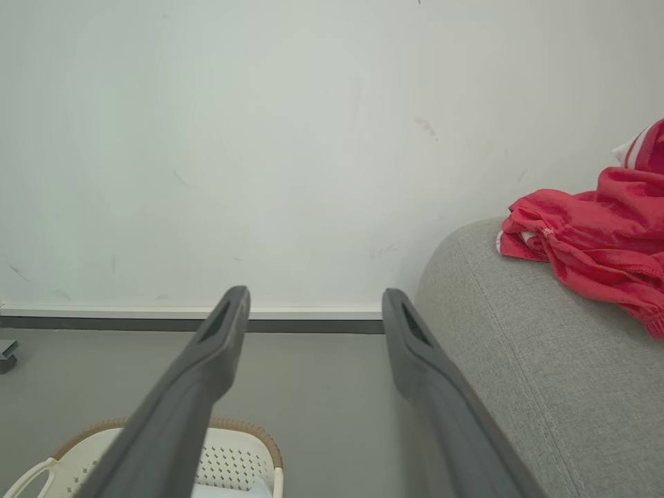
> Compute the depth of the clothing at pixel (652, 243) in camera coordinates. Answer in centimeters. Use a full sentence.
Looking through the camera, the clothing at pixel (652, 243) is about 26.0cm away.
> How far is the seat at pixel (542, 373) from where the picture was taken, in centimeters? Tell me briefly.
The seat at pixel (542, 373) is at a depth of 24.5cm.
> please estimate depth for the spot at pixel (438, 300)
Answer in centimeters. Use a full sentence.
The spot at pixel (438, 300) lies at roughly 40.9cm from the camera.
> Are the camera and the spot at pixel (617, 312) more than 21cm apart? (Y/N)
Y.
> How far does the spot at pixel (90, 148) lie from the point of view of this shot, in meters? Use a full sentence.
The estimated depth of the spot at pixel (90, 148) from the camera is 0.587m.
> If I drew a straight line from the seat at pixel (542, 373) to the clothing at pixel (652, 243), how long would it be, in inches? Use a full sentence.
The direct distance between the seat at pixel (542, 373) and the clothing at pixel (652, 243) works out to 5.3in.
